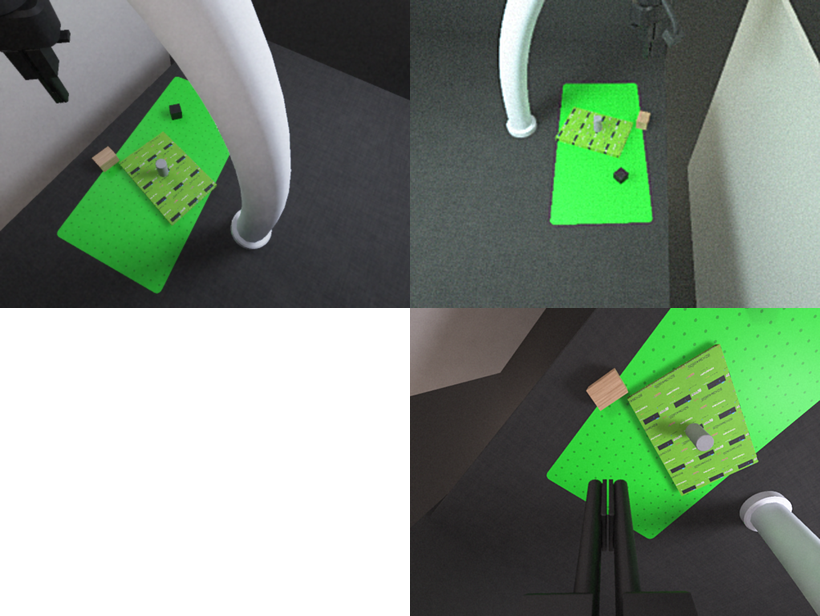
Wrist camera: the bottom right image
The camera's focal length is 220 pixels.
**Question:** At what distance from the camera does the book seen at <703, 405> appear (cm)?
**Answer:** approx. 34 cm

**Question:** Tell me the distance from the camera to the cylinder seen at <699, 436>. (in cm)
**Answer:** approx. 31 cm

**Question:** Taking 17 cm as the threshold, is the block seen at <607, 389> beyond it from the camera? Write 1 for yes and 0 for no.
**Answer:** 1

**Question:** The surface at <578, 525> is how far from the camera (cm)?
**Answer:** approx. 47 cm

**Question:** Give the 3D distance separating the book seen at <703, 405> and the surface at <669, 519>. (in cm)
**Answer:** approx. 24 cm

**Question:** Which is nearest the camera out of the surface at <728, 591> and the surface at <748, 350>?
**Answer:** the surface at <748, 350>

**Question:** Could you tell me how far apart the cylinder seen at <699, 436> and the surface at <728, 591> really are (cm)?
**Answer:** approx. 50 cm

